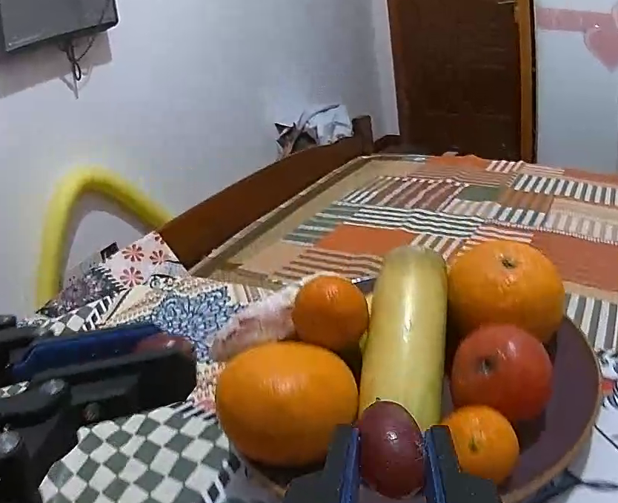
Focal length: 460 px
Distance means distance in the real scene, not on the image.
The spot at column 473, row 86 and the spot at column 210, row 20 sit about 155.9 cm from each other.
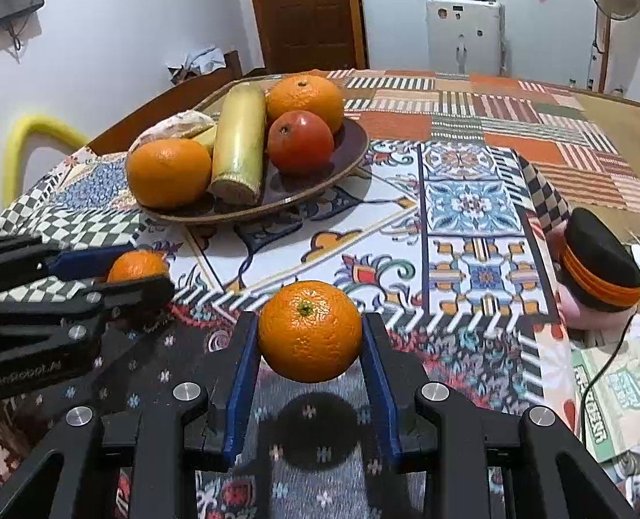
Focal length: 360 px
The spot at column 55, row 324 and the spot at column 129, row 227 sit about 16.3 cm from each other.
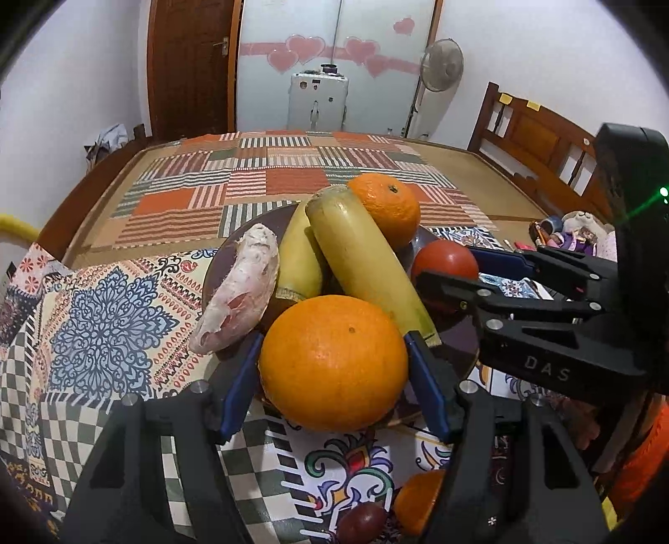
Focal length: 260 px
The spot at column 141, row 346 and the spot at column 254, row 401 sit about 9.1 cm from each other.
